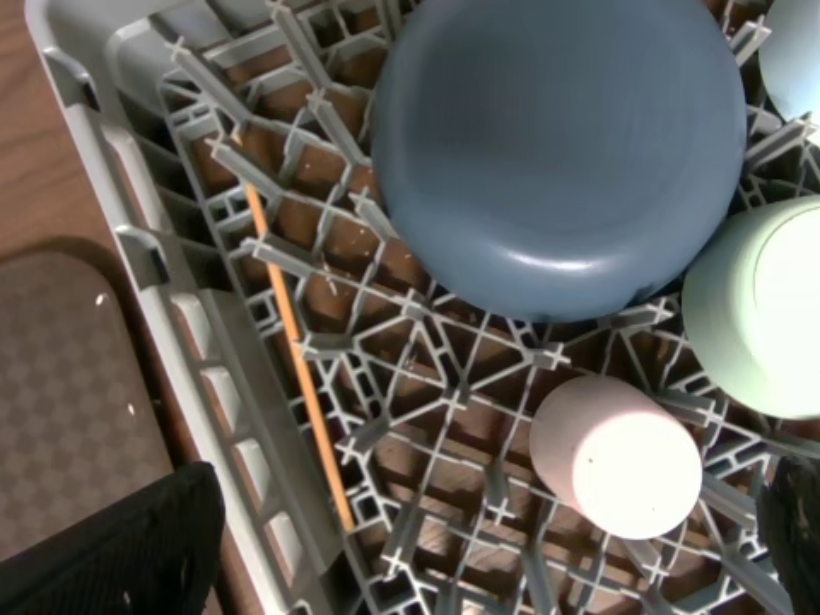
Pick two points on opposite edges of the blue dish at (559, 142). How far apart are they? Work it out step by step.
Physical size ≈ 17.8 cm
Opposite edges: (374, 160), (742, 160)
Apparent size = 742 - 374 = 368 px
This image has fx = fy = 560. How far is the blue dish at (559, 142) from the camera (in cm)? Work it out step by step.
Distance from the camera = focal length × physical size / apparent size = 560 × 17.8 / 368 = 27.1 cm
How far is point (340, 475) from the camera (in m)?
0.323
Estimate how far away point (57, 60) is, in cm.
26.3
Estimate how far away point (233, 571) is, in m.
0.336
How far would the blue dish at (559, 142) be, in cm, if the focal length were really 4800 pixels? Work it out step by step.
Distance from the camera = focal length × physical size / apparent size = 4800 × 17.8 / 368 = 232.2 cm
